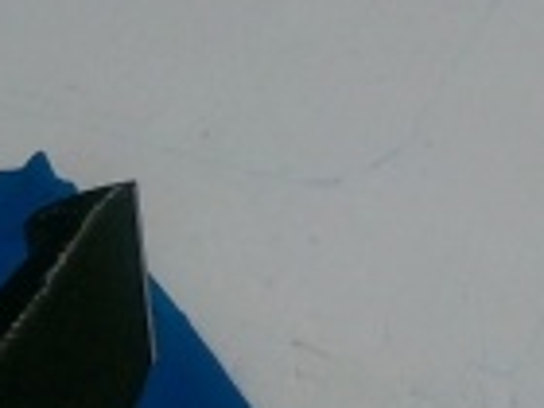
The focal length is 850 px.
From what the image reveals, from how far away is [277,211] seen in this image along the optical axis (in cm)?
29.6

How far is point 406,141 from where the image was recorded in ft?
1.021

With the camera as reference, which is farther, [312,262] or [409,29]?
[409,29]

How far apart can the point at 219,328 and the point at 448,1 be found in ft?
0.653

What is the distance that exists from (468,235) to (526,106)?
7.1cm

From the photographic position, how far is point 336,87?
0.344 m

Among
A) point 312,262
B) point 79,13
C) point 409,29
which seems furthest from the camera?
point 79,13

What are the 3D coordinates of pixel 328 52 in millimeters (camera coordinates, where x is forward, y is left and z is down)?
(364, -25, -65)

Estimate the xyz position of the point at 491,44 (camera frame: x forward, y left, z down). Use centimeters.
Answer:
(34.8, -9.2, -6.6)

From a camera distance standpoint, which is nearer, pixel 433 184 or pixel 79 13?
pixel 433 184

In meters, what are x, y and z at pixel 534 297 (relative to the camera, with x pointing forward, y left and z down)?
(0.248, -0.080, 0.028)

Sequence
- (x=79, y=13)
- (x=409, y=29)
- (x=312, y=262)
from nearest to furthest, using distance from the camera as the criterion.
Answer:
(x=312, y=262), (x=409, y=29), (x=79, y=13)

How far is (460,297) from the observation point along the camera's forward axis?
0.253m

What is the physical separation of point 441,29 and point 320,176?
4.09 inches

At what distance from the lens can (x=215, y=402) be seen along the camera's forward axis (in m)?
0.232

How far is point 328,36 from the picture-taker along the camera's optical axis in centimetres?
37.3

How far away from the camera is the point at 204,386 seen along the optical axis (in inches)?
9.28

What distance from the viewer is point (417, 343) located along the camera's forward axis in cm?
24.3

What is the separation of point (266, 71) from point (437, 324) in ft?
0.505

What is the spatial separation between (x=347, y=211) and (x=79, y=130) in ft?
0.411

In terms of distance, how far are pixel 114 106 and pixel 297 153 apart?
88 mm

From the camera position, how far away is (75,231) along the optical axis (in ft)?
0.287
